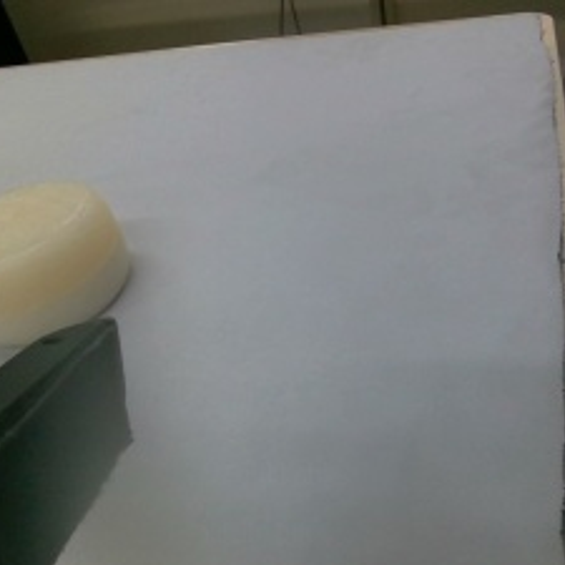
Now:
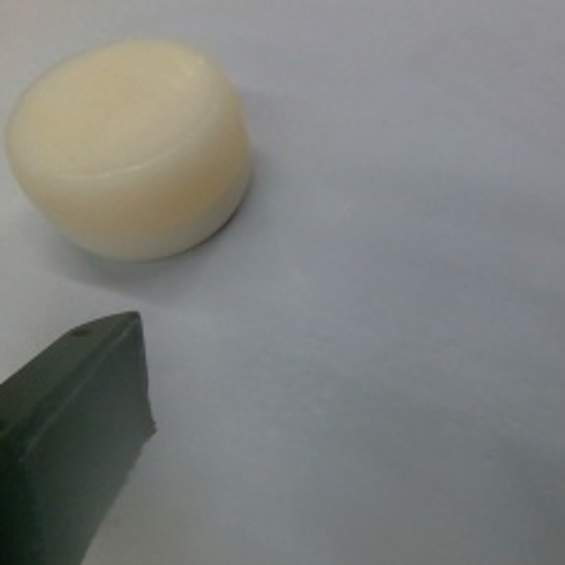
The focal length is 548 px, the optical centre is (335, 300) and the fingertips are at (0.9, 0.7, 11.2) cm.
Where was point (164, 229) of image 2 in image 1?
[50, 301]
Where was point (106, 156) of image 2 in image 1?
out of view
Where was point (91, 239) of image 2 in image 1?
out of view
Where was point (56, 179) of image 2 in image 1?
out of view
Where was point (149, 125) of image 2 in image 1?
[34, 228]
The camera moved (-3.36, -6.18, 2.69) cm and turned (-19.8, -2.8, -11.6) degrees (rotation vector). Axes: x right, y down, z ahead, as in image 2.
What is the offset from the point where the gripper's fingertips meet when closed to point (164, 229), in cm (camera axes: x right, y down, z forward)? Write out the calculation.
Match in image 1: (50, 301)
Lens distortion: small
With the camera's turn undone = (50, 301) rotated by (19.8, 2.8, 11.6) degrees = (88, 47)
Parallax in y = 47 − 229 = -182 px
Pixels from centre = 47 − 300 = -253 px
Depth = (focal length × move down − pixels from centre × move ahead) ÷ parallax = (548 × (-6.18) − (-253) × 2.69) ÷ (-182) = (-3386.64 − (-680.57)) ÷ (-182) = -2706.07 ÷ (-182) = 14.9 cm
Right of the camera = (x − centre x) × depth ÷ focal length = (164 − 335) × 14.9 ÷ 548 = -4.6 cm
Down from the camera = (y − centre y) × depth ÷ focal length = (229 − 300) × 14.9 ÷ 548 = -1.9 cm
Offset = (right, down, depth) − fingertips = (-4.6, -1.9, 14.9) − (0.9, 0.7, 11.2) = (-5.5, -2.6, 3.7) cm
Between the fingers? no
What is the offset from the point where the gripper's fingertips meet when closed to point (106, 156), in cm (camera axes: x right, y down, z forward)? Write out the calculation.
Match in image 1: out of view, so can't triangulate
Depth ≈ 14.2 cm
Right of the camera = (x − centre x) × depth ÷ focal length = (106 − 335) × 14.2 ÷ 548 = -5.9 cm
Down from the camera = (y − centre y) × depth ÷ focal length = (156 − 300) × 14.2 ÷ 548 = -3.7 cm
Offset = (right, down, depth) − fingertips = (-5.9, -3.7, 14.2) − (0.9, 0.7, 11.2) = (-6.8, -4.4, 3.0) cm
Between the fingers? no
